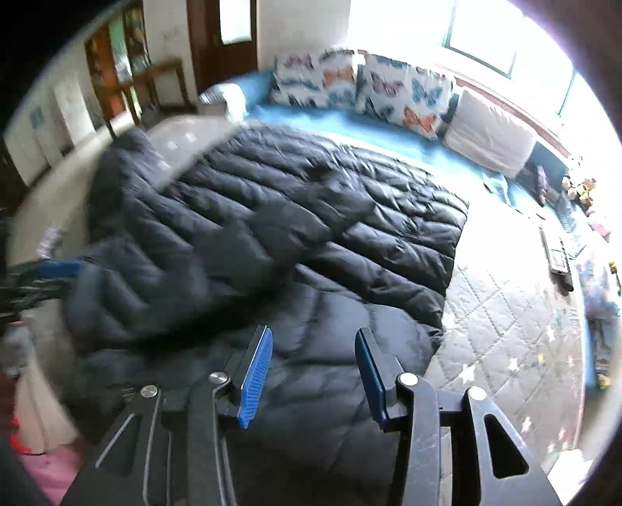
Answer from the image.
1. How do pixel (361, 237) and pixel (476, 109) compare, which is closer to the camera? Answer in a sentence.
That would be pixel (361, 237).
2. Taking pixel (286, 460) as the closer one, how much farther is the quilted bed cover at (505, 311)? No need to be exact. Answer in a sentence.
The quilted bed cover at (505, 311) sits 12cm further back.
